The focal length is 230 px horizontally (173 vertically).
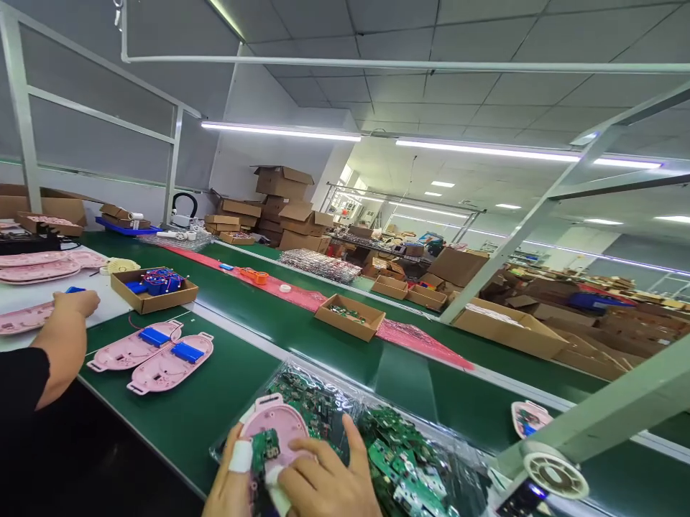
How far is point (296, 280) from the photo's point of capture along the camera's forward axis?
1.506 metres

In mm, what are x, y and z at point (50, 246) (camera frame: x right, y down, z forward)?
(-1114, -63, 594)

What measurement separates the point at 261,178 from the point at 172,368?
312.2 centimetres

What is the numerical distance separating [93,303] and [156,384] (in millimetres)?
283

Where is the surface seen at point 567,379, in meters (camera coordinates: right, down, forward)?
(1.079, 0.823, 1.514)

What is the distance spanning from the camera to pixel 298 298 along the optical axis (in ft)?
3.026

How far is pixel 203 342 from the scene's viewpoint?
0.484 meters

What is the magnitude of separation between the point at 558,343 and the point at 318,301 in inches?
42.06

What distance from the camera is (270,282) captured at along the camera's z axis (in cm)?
97.0

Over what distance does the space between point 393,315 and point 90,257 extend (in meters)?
1.509

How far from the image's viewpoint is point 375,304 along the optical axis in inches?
55.16

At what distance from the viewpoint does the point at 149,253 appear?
121.5cm

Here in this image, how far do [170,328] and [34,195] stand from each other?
48.31 inches

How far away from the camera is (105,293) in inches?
21.06

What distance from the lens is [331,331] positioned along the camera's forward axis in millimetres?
839

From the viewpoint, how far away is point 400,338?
91.6cm

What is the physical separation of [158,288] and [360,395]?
0.678 metres

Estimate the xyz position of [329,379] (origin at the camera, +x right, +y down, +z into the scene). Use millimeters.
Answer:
(-39, 382, 546)
